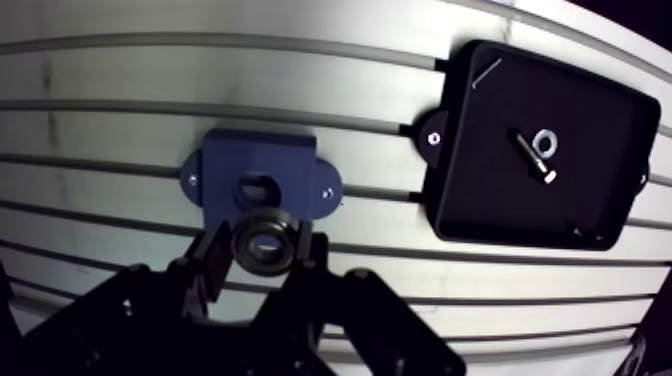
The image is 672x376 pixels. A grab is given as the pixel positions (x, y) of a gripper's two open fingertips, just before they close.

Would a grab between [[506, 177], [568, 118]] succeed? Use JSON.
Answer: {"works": true}

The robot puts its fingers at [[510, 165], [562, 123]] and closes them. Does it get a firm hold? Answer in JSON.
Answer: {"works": true}

